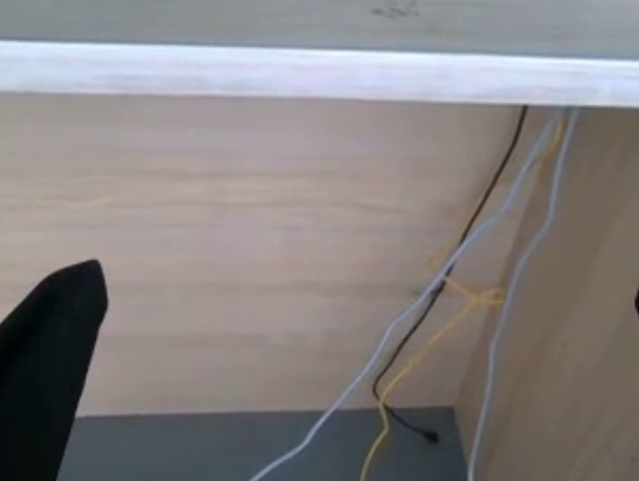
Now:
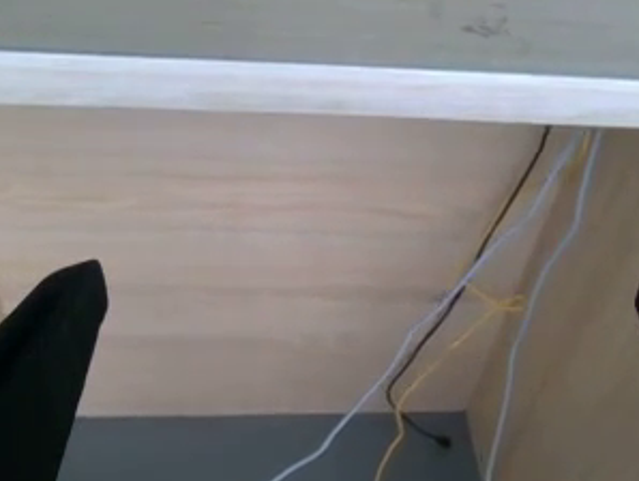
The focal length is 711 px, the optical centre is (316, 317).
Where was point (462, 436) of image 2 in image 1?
[449, 432]
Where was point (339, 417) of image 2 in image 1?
[321, 413]
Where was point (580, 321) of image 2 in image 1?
[556, 312]
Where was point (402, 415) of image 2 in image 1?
[387, 411]
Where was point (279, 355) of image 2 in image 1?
[264, 352]
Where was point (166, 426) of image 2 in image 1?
[154, 424]
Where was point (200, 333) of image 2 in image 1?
[184, 331]
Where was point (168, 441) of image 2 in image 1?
[156, 439]
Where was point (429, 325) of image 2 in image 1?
[412, 320]
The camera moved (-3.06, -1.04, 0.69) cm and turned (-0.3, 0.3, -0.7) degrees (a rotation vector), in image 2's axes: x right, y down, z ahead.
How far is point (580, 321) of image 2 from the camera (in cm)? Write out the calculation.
Same point in image 1: (556, 312)
Lens distortion: small
With the camera's turn undone = (556, 312) rotated by (0.3, -0.3, 0.7) degrees = (552, 311)
Shift in x = 552 − 580 = -28 px
Pixels from centre = 552 − 316 = 236 px
Depth = (focal length × move right − pixels from centre × move ahead) / shift = (711 × (-3.06) − 236 × 0.69) / (-28) = (-2175.66 − 162.84) / (-28) = -2338.5 / (-28) = 83.5 cm
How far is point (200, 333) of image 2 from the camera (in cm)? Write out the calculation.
Same point in image 1: (184, 331)
Lens distortion: small
With the camera's turn undone = (184, 331) rotated by (0.3, -0.3, 0.7) degrees = (180, 326)
Shift in x = 180 − 200 = -20 px
Pixels from centre = 180 − 316 = -136 px
Depth = (focal length × move right − pixels from centre × move ahead) / shift = (711 × (-3.06) − (-136) × 0.69) / (-20) = (-2175.66 − (-93.84)) / (-20) = -2081.82 / (-20) = 104.1 cm
